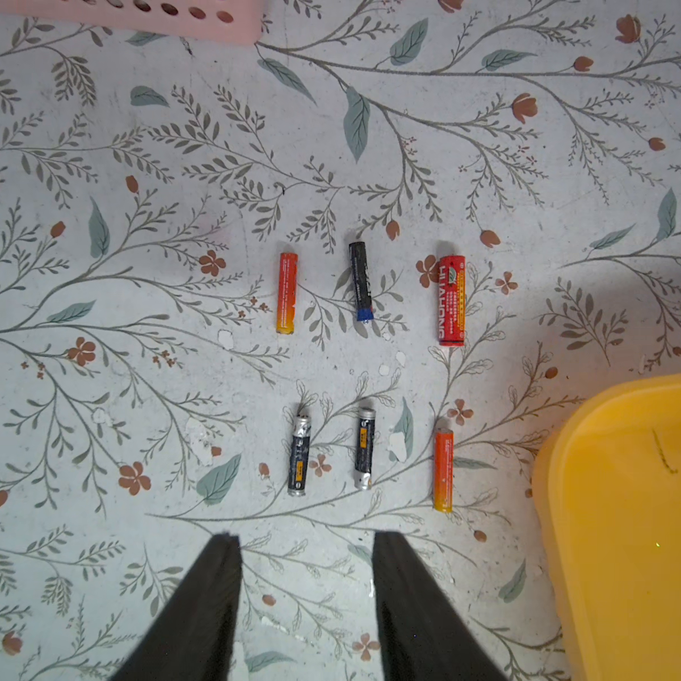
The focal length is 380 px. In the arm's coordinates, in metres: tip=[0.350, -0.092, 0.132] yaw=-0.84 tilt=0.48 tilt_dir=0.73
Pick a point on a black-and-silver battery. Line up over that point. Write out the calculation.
Black-and-silver battery: at (303, 424)
Going straight down, the gripper lands at: (318, 430)
Gap right in the picture ~ -0.008 m
Gap up in the picture ~ 0.006 m
Picture right, in the arm's axes = (cos(yaw), sin(yaw)) = (cos(-0.84), sin(-0.84)) = (0.667, -0.745)
Picture up, in the arm's axes = (-sin(yaw), cos(yaw)) = (0.745, 0.667)
Move = gap right * picture right + gap up * picture up = -0.008 * (0.667, -0.745) + 0.006 * (0.745, 0.667) = (-0.001, 0.010) m
New position = tip + move = (0.350, -0.092) + (-0.001, 0.010) = (0.349, -0.082) m
Length of the move = sqrt((-0.001)**2 + 0.010**2) = 0.010 m
Lined up already (within 0.02 m)? 0.010 < 0.02, so yes
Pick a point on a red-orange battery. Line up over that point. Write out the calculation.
Red-orange battery: at (442, 438)
Going straight down, the gripper lands at: (318, 430)
Gap right in the picture ~ 0.072 m
Gap up in the picture ~ -0.002 m
Picture right, in the arm's axes = (cos(yaw), sin(yaw)) = (cos(-0.84), sin(-0.84)) = (0.667, -0.745)
Picture up, in the arm's axes = (-sin(yaw), cos(yaw)) = (0.745, 0.667)
Move = gap right * picture right + gap up * picture up = 0.072 * (0.667, -0.745) + (-0.002) * (0.745, 0.667) = (0.047, -0.055) m
New position = tip + move = (0.350, -0.092) + (0.047, -0.055) = (0.397, -0.147) m
Length of the move = sqrt(0.047**2 + (-0.055)**2) = 0.072 m
Lined up already (within 0.02 m)? 0.072 >= 0.02, so no
